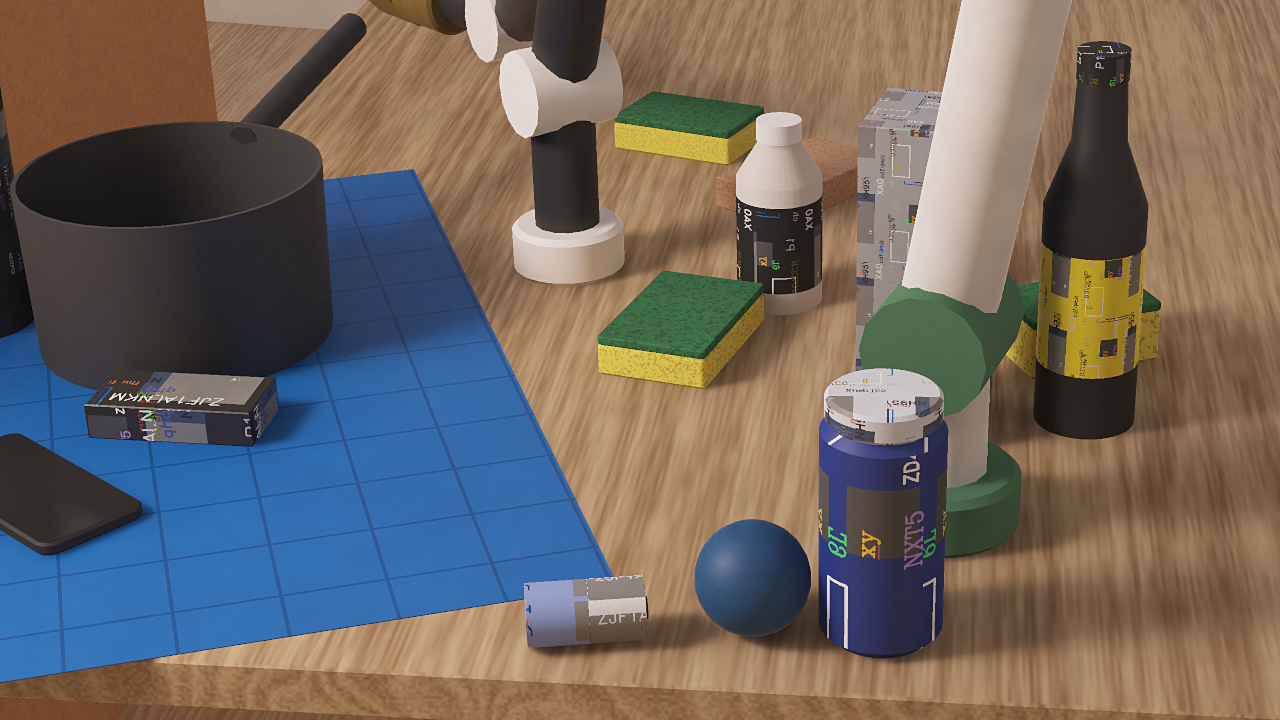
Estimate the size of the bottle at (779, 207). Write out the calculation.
Physical span ≈ 13.5 cm
Endpoints: (779, 112), (779, 314)
Span in pixels = 314 - 112 = 202 px
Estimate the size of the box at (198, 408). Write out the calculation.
Physical span ≈ 11.4 cm
Endpoints: (86, 403), (276, 412)
Span in pixels = √((276 - 86)² + (412 - 403)²) = 190 px
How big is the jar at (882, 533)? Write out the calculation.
Physical span ≈ 14.4 cm
Endpoints: (882, 657), (883, 368)
Span in pixels = √((883 - 882)² + (657 - 368)²) = 289 px
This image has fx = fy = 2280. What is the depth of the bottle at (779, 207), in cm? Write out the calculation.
Depth = focal length · physical span / span in pixels = 2280 · 13.5 / 202 = 152.4 cm
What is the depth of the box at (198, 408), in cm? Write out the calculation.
Depth = focal length · physical span / span in pixels = 2280 · 11.4 / 190 = 136.8 cm
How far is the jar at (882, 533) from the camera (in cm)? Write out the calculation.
Depth = focal length · physical span / span in pixels = 2280 · 14.4 / 289 = 113.6 cm
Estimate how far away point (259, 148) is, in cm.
156.5
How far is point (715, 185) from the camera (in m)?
1.751
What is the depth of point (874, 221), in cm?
130.0
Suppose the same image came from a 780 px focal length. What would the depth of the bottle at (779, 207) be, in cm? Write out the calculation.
Depth = focal length · physical span / span in pixels = 780 · 13.5 / 202 = 52.1 cm
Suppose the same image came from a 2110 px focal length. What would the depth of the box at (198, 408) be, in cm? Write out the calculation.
Depth = focal length · physical span / span in pixels = 2110 · 11.4 / 190 = 126.6 cm
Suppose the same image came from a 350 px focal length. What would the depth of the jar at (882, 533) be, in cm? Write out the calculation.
Depth = focal length · physical span / span in pixels = 350 · 14.4 / 289 = 17.4 cm
